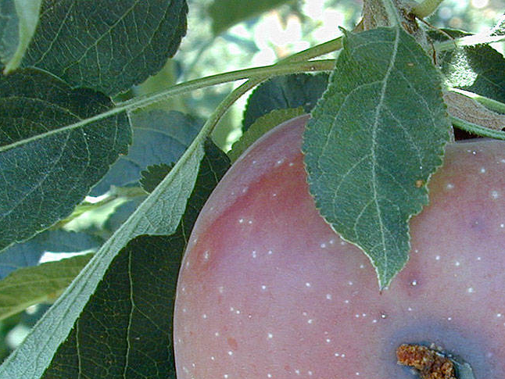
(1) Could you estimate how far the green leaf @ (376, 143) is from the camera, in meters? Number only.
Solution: 0.229
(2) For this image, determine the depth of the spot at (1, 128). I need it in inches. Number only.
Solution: 10.4
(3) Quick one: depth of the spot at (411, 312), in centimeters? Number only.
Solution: 22.5
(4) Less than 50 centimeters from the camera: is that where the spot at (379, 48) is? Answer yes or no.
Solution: yes
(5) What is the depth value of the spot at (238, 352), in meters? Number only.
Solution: 0.232
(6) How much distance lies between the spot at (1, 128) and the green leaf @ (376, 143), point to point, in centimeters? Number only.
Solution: 7.4
